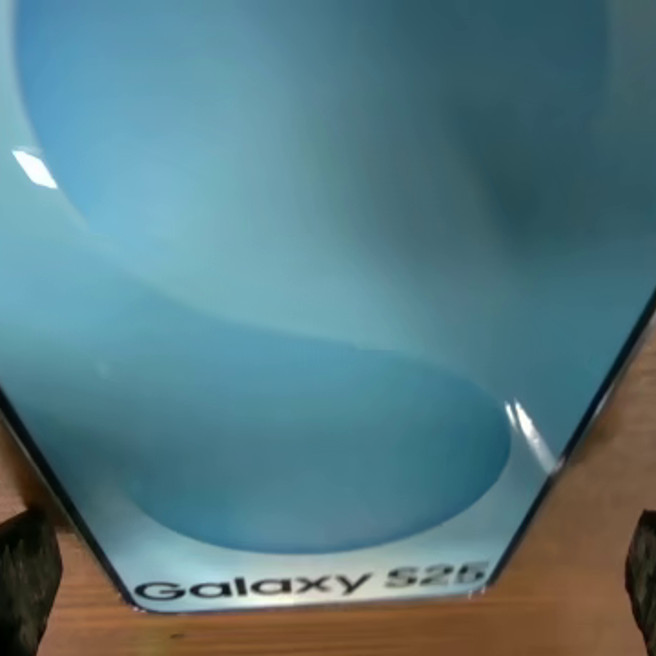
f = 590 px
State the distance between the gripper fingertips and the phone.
58 mm

